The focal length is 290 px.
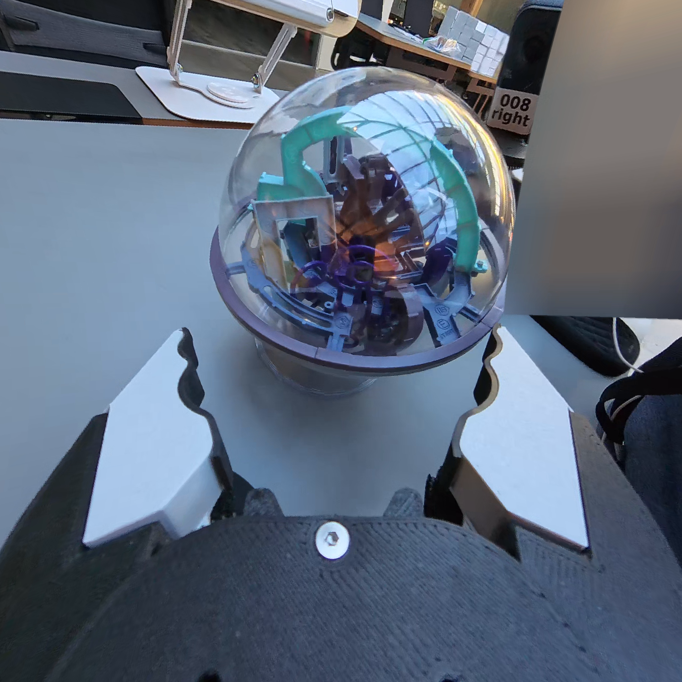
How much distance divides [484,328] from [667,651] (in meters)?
0.103

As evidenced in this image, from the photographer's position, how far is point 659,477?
20.5 centimetres

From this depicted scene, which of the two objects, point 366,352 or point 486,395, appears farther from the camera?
point 366,352

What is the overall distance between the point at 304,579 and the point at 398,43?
8.755 ft

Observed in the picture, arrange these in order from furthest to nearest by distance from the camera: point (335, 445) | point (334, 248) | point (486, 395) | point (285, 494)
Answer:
point (335, 445), point (285, 494), point (334, 248), point (486, 395)

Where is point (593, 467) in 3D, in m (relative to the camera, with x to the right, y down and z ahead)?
(0.058, 0.029, 0.066)

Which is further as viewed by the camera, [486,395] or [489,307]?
[489,307]

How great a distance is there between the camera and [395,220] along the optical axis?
0.116 metres

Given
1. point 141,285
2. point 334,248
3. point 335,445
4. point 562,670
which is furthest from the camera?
point 141,285

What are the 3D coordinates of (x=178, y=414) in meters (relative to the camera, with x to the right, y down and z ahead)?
(-0.045, 0.020, 0.079)

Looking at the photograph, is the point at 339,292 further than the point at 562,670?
Yes

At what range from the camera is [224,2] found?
0.332 metres

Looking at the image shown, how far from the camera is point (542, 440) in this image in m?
0.072

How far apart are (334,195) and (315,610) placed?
124 millimetres

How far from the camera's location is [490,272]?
127 mm

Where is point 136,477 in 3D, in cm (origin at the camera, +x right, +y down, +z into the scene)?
(-4.6, 3.1, 6.4)

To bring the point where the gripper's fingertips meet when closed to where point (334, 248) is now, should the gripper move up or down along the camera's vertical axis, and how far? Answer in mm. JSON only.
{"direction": "up", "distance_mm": 24}

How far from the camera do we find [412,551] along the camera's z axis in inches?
1.92

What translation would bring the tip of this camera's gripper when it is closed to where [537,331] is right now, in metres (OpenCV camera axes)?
(0.236, 0.003, 0.189)

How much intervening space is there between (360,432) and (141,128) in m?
0.435

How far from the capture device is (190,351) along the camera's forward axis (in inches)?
4.65

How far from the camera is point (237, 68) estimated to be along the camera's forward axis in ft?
9.802

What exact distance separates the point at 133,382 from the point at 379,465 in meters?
0.152

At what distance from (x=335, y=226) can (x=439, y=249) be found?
0.044 meters

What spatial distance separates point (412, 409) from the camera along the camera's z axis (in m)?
0.224

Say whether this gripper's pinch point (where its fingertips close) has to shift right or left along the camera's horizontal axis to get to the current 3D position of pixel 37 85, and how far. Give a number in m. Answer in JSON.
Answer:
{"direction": "left", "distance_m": 0.352}

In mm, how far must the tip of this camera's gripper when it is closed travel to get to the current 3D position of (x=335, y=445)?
92
